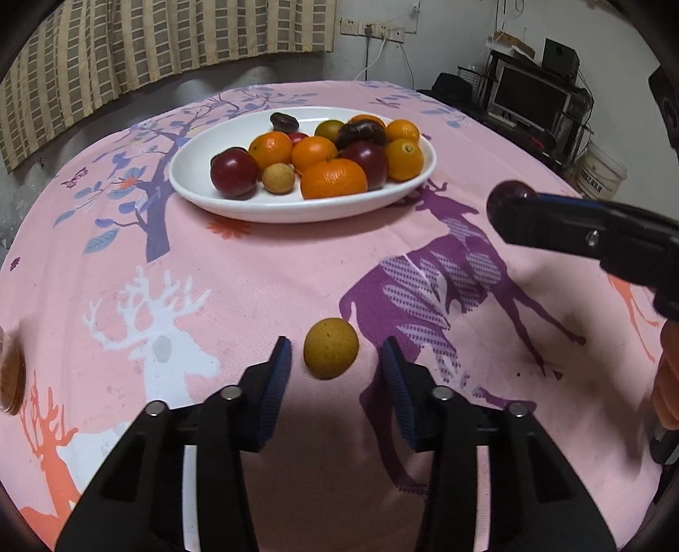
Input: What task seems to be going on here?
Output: Picking up or placing small fruit
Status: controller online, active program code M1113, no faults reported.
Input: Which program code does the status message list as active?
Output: The active program code is M1113.
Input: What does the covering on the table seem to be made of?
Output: It seems to be made of fabric.
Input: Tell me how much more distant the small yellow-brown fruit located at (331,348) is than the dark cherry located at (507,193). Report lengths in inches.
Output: Around 1.2 in deeper.
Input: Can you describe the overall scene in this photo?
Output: A black two-fingered gripper reaches over a table covered with a pink cloth printed with deer and trees. A small round fruit sits near its fingertips, and a white dish of assorted fruit is further back. Behind the table are a checked curtain, a pale wall and a dark stand with a screen on it.
